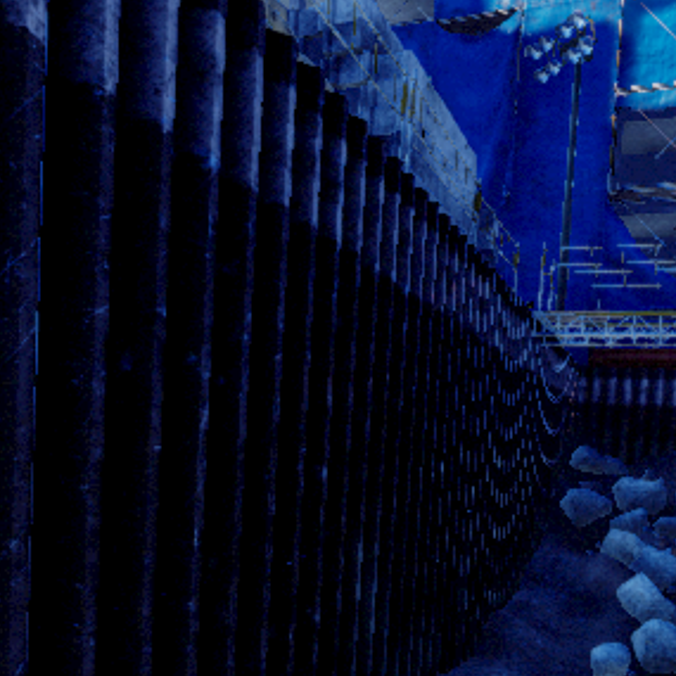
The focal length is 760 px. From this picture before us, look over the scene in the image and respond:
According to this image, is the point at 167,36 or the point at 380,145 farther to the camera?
the point at 380,145

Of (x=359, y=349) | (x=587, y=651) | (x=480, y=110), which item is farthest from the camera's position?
(x=480, y=110)

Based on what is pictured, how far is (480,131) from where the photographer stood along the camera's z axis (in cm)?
3572

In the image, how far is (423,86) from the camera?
11590mm

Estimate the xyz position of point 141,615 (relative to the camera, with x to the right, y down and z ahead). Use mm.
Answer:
(-1158, 1644, 4244)

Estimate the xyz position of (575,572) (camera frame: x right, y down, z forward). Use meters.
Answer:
(5.82, 5.79, 17.75)

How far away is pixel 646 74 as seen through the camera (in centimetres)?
3409

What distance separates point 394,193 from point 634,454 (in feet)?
67.4

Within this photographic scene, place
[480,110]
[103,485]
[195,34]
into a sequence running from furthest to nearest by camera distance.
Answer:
[480,110] > [195,34] > [103,485]

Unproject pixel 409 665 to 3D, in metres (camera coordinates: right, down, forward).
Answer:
(0.92, 4.18, 9.04)

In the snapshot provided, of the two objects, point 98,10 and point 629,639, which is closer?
point 98,10

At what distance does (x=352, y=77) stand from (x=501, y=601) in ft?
33.0

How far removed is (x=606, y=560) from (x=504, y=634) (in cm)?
598

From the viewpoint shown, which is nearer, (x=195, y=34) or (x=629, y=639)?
(x=195, y=34)

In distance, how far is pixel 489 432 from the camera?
42.9ft

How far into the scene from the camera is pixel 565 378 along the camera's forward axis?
22.9 m

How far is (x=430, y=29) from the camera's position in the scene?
3766 cm

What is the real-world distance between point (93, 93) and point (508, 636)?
39.3 ft

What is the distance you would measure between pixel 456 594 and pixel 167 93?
9006mm

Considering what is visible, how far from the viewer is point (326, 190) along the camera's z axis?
22.7 feet

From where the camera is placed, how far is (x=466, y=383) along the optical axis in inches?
448

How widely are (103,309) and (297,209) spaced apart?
2642mm

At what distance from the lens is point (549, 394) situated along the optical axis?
19623mm
